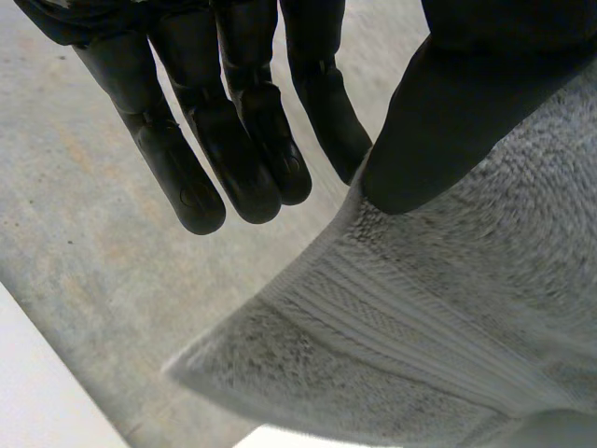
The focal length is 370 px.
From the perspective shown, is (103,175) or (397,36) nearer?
(103,175)

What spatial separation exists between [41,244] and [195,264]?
262 mm

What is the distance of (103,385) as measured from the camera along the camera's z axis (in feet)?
2.092

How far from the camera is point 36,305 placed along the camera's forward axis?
0.623 metres

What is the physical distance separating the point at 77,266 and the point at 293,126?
464 mm

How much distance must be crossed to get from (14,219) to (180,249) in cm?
28.0

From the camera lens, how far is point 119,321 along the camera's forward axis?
2.115 ft

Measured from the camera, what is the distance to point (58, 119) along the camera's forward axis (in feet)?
2.086

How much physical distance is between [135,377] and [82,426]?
0.333 ft

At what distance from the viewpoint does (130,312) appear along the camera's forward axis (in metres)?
0.648

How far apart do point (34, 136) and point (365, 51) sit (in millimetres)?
634

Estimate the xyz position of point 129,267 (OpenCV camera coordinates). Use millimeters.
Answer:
(-303, 72, 649)

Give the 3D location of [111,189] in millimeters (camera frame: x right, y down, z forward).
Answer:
(-334, -66, 647)

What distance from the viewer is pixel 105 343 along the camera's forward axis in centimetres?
64.0

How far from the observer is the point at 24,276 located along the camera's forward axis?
621mm

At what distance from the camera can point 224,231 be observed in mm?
679

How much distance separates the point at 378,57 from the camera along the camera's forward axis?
0.740m

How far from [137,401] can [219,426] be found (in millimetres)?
153

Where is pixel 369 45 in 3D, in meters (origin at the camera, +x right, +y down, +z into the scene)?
(0.143, -0.369, 0.738)

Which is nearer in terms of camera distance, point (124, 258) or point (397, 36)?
point (124, 258)

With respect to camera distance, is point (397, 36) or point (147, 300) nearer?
point (147, 300)
